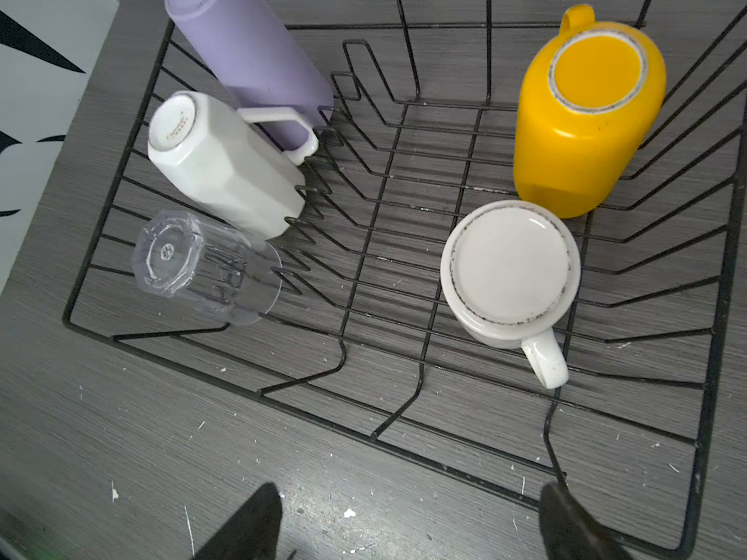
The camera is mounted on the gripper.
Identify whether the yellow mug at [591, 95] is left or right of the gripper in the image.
Right!
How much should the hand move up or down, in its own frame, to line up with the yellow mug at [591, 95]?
Up: 3.9 inches
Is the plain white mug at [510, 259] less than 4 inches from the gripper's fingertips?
No
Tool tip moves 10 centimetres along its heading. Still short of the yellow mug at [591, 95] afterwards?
Yes
